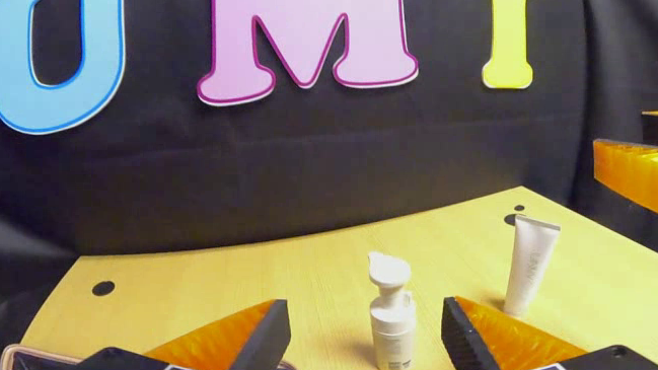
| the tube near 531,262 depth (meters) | 0.33 |
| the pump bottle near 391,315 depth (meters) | 0.28 |
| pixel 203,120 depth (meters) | 0.48 |
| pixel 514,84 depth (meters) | 0.59 |
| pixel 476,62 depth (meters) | 0.55 |
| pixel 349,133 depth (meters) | 0.56 |
